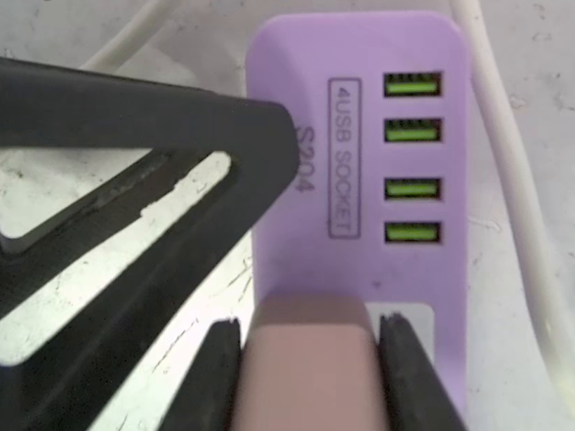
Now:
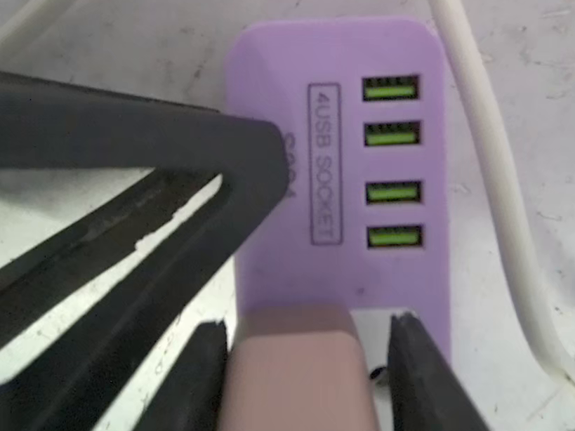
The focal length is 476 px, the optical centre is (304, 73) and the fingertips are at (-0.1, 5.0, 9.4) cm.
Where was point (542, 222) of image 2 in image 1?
[574, 263]
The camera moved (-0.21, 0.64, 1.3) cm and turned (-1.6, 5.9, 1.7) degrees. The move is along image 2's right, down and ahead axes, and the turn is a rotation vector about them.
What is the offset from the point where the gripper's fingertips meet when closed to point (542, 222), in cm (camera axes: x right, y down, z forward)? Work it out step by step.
Match in image 1: (574, 263)
Lens distortion: small
Corrected for the turn = (574, 263) rotated by (1.6, -5.9, -1.7) degrees = (515, 232)
Shift in x = 515 - 542 = -27 px
Pixels from centre = 515 - 304 = 211 px
Depth = (focal length * move right - pixels from centre * move ahead) / shift = (476 * (-0.21) - 211 * 1.3) / (-27) = (-99.96 - 274.3) / (-27) = -374.26 / (-27) = 13.9 cm
Right of the camera: about 7.0 cm
Down from the camera: about 4.1 cm
Offset = (right, down, depth) - fingertips = (7.0, 4.1, 13.9) - (-0.1, 5.0, 9.4) = (7.1, -0.9, 4.5) cm
Between the fingers? no
